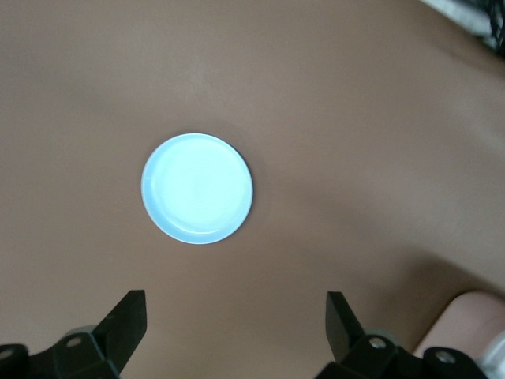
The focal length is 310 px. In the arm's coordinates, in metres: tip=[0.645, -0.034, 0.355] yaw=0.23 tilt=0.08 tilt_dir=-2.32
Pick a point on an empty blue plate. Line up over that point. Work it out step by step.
Empty blue plate: at (196, 188)
Where the gripper would land: (262, 201)
Error right in the image ≈ -0.110 m
Error up in the image ≈ 0.026 m
Image right, in the arm's axes = (cos(yaw), sin(yaw)) = (cos(0.23), sin(0.23)) = (0.974, 0.228)
Image up, in the arm's axes = (-sin(yaw), cos(yaw)) = (-0.228, 0.974)
Move = error right · image right + error up · image up = -0.110 · (0.974, 0.228) + 0.026 · (-0.228, 0.974) = (-0.113, 0.000) m
Goal = tip + move = (0.645, -0.034) + (-0.113, 0.000) = (0.532, -0.034) m
Length of the move = √((-0.113)² + 0.000²) = 0.113 m
Lined up already (within 0.02 m)? 0.113 ≥ 0.02, so no
